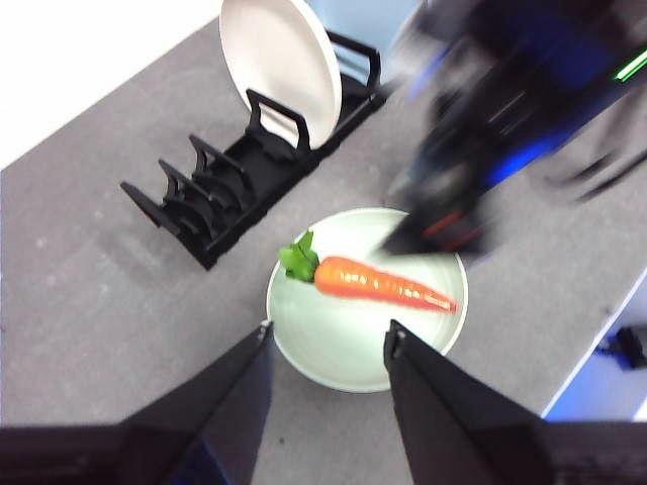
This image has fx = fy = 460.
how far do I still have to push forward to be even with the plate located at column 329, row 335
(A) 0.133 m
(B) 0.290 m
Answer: (B)
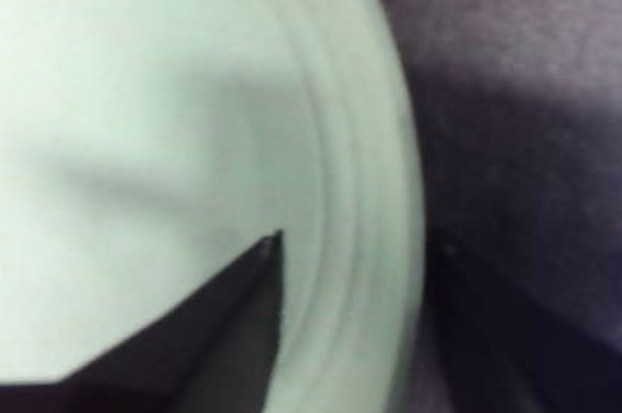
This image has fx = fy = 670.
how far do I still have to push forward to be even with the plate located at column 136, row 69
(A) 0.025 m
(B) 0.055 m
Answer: (A)
